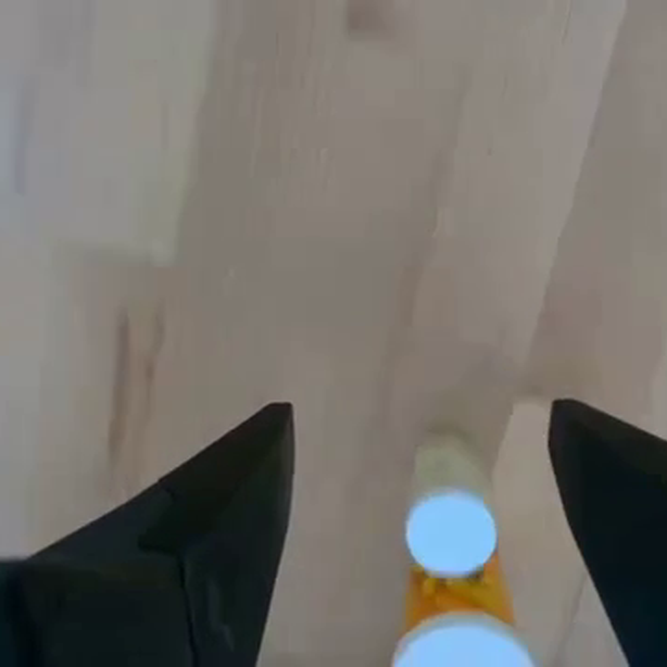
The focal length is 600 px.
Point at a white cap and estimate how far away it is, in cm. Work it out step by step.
Location: (462, 638)
Endpoints: (401, 640), (519, 640)
Apparent span = 519 − 401 = 118 px
Real span ≈ 3.5 cm
Depth = focal length × real span ÷ apparent span = 600 × 3.5 ÷ 118 = 17.8 cm
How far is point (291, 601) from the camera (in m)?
0.251
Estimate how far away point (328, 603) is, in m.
0.250
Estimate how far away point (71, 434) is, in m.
0.249
